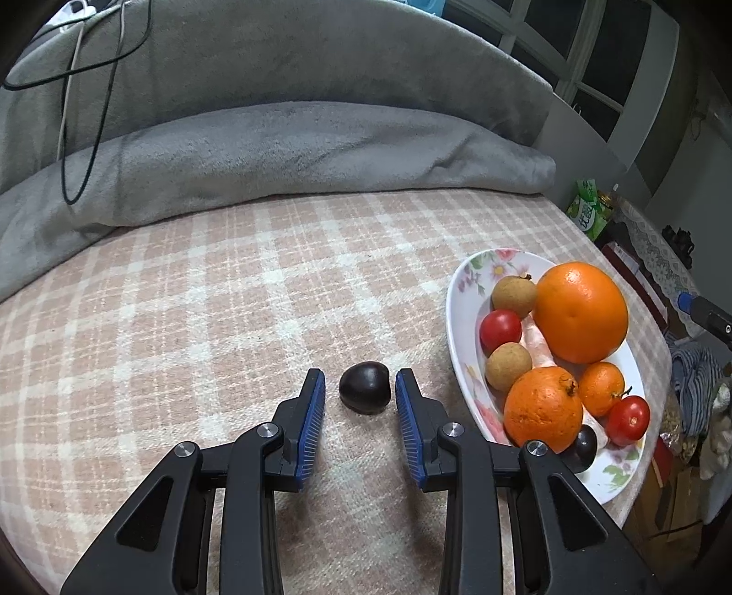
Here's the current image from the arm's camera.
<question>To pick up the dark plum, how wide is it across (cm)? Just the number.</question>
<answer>2.3</answer>
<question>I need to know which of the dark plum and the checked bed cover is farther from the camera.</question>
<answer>checked bed cover</answer>
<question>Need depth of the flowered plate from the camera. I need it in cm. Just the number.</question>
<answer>14.7</answer>
